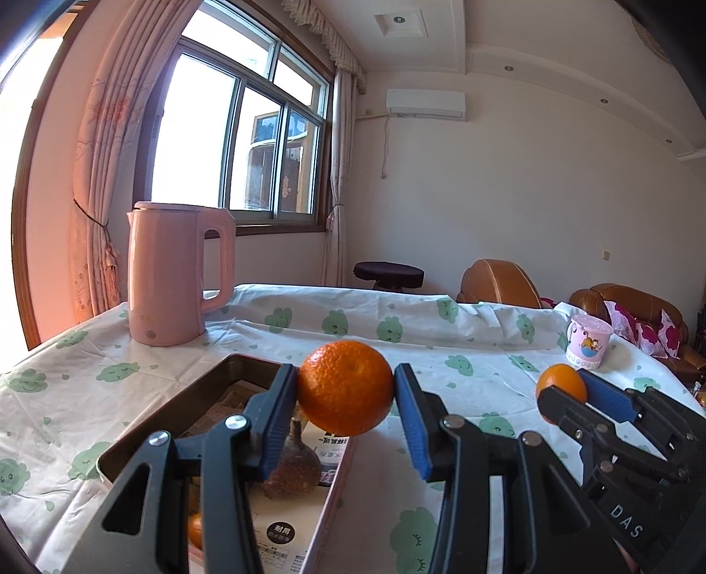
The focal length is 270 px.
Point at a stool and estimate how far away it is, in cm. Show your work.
Position in the image: (388, 276)
Edges: (353, 273), (423, 280)
Size in the image = sqrt((423 - 353)^2 + (280 - 273)^2) = 70 px
Real size: about 56.6 cm
Distance = focal length * real size / size in the image = 270 * 56.6 / 70 = 218.3 cm
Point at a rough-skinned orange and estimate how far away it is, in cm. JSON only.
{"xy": [347, 387], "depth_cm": 10.6}
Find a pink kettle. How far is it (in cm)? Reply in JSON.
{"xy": [167, 303], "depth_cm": 34.0}
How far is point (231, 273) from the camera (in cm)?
39.9
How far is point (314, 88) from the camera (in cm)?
200.1
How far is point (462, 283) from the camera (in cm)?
211.5
